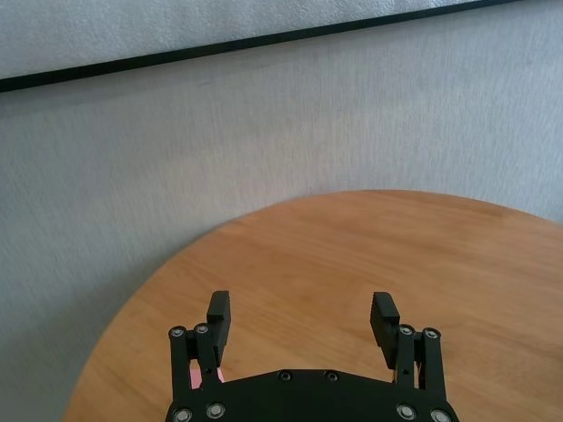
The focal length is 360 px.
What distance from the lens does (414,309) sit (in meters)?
0.362

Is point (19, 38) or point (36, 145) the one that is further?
point (36, 145)

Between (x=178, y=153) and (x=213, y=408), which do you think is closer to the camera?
(x=213, y=408)

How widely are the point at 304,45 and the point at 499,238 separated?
359 mm

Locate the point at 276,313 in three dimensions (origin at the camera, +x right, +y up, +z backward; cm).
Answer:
(-0.6, -10.9, -37.9)

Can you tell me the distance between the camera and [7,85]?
0.335 meters

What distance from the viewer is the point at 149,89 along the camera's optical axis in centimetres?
42.5

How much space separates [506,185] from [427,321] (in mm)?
687

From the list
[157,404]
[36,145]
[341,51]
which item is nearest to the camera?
[157,404]

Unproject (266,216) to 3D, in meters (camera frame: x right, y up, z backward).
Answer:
(-0.022, -0.009, -0.549)

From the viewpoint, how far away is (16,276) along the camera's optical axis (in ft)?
1.459

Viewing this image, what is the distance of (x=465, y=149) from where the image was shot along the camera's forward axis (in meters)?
0.744

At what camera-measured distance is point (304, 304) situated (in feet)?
1.269

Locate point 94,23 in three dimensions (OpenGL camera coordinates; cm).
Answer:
(-18.5, 18.6, -34.8)

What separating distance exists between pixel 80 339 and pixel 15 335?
3.21 inches

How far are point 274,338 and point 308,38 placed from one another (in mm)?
391

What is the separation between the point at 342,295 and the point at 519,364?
0.167 m

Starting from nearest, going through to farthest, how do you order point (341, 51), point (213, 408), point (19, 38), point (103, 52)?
1. point (213, 408)
2. point (19, 38)
3. point (103, 52)
4. point (341, 51)

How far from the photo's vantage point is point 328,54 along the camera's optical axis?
51.2cm

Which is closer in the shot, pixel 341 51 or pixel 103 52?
pixel 103 52

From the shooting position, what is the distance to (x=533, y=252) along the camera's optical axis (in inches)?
16.30

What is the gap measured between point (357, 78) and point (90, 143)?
39.0cm

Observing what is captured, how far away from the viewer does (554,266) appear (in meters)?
0.392
